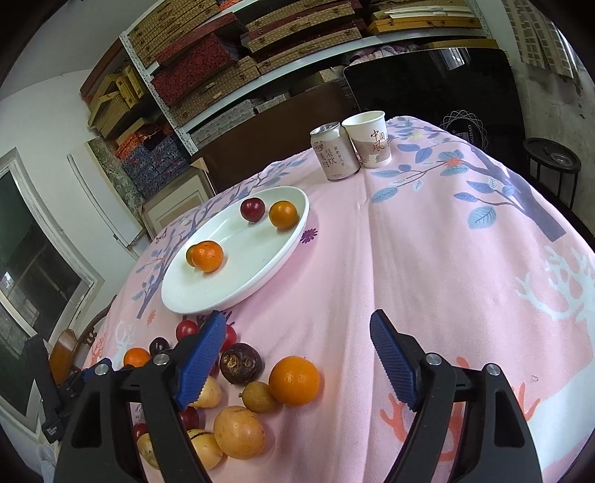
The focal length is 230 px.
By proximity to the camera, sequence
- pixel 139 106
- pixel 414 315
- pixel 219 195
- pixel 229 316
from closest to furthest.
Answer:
1. pixel 414 315
2. pixel 229 316
3. pixel 219 195
4. pixel 139 106

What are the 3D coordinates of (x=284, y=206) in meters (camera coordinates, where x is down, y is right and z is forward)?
(-0.065, -0.020, 0.308)

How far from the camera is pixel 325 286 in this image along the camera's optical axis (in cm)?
22.0

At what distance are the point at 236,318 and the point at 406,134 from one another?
437 mm

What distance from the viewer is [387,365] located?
0.280 feet

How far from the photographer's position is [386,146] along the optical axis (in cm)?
32.1

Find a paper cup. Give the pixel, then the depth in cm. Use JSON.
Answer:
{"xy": [370, 143], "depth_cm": 31.4}

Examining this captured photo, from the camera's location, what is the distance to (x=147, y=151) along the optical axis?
1.177 metres

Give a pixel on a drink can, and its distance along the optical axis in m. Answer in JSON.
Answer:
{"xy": [335, 156], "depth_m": 0.343}

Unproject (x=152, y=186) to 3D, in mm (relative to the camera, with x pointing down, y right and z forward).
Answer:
(-475, -1030, 1329)

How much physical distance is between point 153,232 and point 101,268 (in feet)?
1.502

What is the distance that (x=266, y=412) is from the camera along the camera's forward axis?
14.4 centimetres

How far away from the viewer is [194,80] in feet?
2.557

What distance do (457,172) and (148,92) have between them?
1601 millimetres

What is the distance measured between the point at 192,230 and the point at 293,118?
78.4cm

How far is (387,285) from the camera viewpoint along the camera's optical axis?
0.184 meters

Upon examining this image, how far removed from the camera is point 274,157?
1095 mm

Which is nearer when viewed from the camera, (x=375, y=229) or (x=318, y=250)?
(x=375, y=229)

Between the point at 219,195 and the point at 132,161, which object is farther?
the point at 132,161
